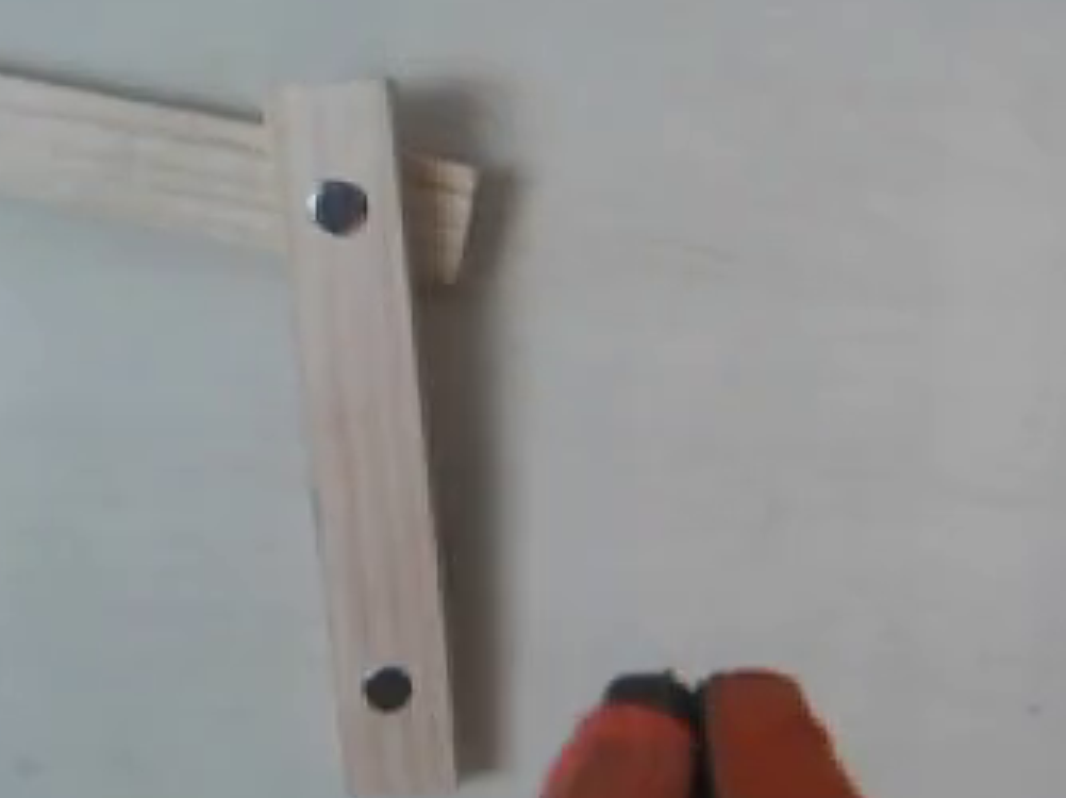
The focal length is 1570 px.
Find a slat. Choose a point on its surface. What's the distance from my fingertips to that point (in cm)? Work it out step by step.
Where the fingertips would meet: at (703, 790), depth ≈ 12.0 cm
Slat: at (327, 132), depth ≈ 22.2 cm
Ahead = object depth - fingertip depth = 22.2 - 12.0 = 10.2 cm
Right of the fingertips ≈ -5.3 cm
Down from the fingertips ≈ -6.6 cm
Total distance = √(ahead² + right² + down²) = √(10.2² + (-5.3)² + (-6.6)²) = 13.3 cm
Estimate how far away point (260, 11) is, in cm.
23.3
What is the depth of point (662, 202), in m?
0.24
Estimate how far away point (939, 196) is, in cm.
23.9
